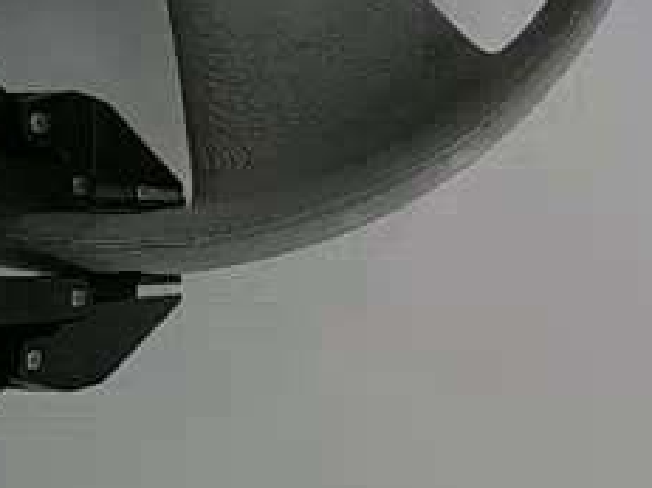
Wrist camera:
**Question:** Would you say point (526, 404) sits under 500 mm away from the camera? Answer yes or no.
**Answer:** Yes.

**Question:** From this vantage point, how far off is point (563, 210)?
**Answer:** Point (563, 210) appears at a camera distance of 259 mm.

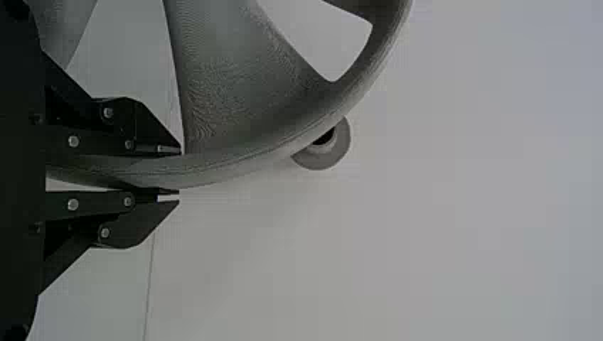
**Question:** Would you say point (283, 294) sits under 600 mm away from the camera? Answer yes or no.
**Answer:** Yes.

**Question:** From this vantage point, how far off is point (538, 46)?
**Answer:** Point (538, 46) appears at a camera distance of 383 mm.

